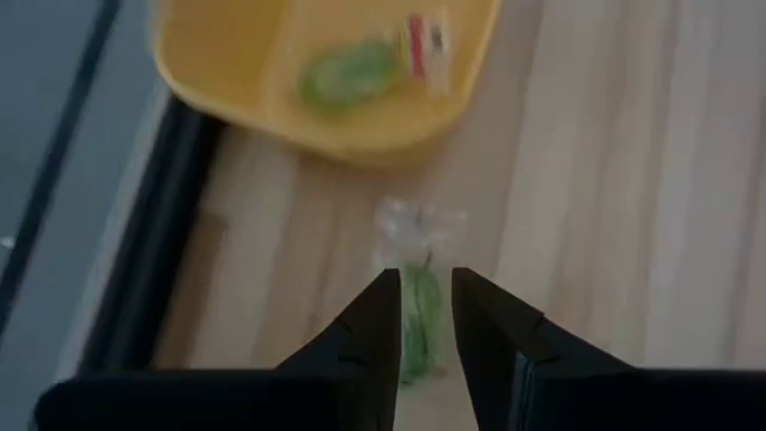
Which of the red-and-white label at pixel 426,50 or the small pale green wrapped candy at pixel 417,291 has the larger y coordinate if y increases downward in the image?
the small pale green wrapped candy

In a coordinate system for this image where y increases upward, would the small pale green wrapped candy at pixel 417,291 get a higher y value than the red-and-white label at pixel 426,50?
no

